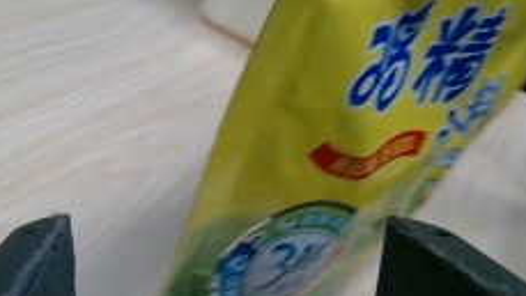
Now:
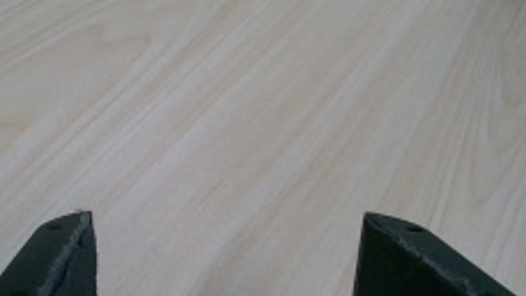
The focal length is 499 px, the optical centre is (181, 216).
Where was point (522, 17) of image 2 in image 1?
[459, 169]
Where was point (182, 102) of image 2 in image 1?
[174, 228]
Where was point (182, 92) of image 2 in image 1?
[174, 221]
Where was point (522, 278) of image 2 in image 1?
out of view
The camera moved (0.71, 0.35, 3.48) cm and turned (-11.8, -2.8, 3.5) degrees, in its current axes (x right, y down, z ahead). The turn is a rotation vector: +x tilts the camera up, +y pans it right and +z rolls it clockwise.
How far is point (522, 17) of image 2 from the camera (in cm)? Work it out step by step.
Match in image 1: (459, 169)
Lens distortion: small
With the camera's turn undone = (459, 169) rotated by (11.8, 2.8, -3.5) degrees = (499, 39)
Disparity in x = 499 - 522 = -23 px
Pixels from centre = 499 - 181 = 318 px
Depth = (focal length * move right - pixels from centre * move ahead) / disparity = (499 * 0.71 - 318 * 3.48) / (-23) = (354.29 - 1106.64) / (-23) = -752.35 / (-23) = 32.7 cm
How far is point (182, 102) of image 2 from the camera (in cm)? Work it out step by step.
Match in image 1: (174, 228)
Lens distortion: small
With the camera's turn undone = (174, 228) rotated by (11.8, 2.8, -3.5) degrees = (196, 124)
Disparity in y = 124 - 102 = 22 px
Pixels from centre = 124 - 216 = -92 px
Depth = (focal length * move down - pixels from centre * move ahead) / disparity = (499 * 0.35 - (-92) * 3.48) / 22 = (174.65 - (-320.16)) / 22 = 494.81 / 22 = 22.5 cm
